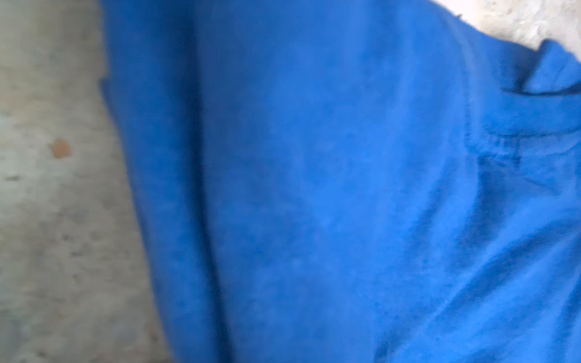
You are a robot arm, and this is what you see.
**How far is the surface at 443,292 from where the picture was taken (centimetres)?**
9.9

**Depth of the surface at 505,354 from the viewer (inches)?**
4.3

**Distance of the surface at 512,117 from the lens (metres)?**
0.123

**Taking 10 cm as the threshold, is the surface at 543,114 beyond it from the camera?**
Yep.

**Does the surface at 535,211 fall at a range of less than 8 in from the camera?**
Yep.

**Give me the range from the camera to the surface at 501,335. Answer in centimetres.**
11.1

